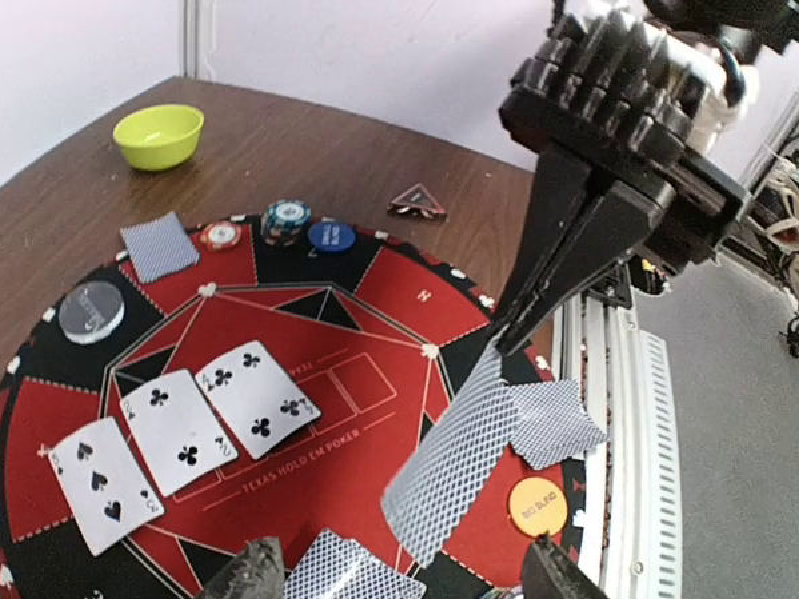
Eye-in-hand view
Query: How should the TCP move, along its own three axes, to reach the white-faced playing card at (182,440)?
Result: 6.0 inches left, then 3.8 inches down, then 6.2 inches forward
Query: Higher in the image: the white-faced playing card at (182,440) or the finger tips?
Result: The white-faced playing card at (182,440)
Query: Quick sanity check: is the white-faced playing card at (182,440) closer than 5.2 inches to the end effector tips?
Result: No
